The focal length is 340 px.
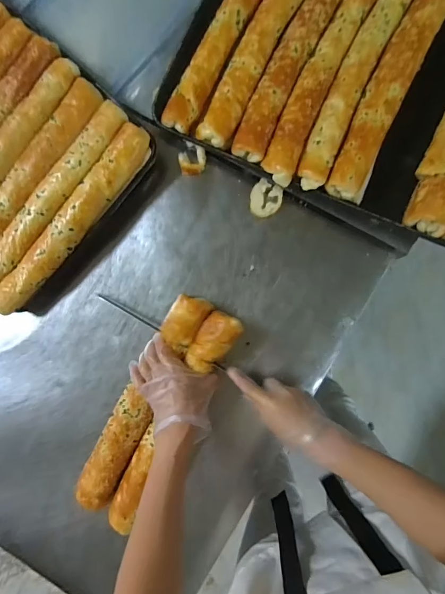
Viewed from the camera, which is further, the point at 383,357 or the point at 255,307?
the point at 383,357

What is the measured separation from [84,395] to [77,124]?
18.01 inches

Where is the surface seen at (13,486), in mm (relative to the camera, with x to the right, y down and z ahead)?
(-375, 339, 610)

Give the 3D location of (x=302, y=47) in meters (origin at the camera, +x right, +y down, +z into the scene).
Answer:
(0.127, -0.393, 0.537)

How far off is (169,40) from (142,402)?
639 mm

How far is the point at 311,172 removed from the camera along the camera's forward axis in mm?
527

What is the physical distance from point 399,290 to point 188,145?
3.321 ft

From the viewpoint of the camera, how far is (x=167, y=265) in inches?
23.63

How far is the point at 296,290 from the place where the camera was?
0.574 meters

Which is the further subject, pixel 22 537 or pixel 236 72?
pixel 22 537

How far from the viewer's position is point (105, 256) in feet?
2.020

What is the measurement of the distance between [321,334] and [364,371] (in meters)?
0.867

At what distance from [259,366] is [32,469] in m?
0.445

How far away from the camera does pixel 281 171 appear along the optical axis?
1.739 feet

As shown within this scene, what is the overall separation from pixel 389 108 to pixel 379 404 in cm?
110.5

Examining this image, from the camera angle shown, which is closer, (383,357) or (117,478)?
(117,478)

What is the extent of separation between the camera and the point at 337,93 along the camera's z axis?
53.2 cm

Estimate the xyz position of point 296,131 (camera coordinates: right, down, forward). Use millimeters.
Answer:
(115, -257, 529)

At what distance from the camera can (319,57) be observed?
20.99 inches

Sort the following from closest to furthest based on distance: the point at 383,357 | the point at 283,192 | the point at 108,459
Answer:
the point at 108,459 < the point at 283,192 < the point at 383,357

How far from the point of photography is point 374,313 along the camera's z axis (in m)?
1.301

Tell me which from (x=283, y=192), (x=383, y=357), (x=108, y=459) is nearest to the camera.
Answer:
(x=108, y=459)

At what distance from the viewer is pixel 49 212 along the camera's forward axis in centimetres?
55.9
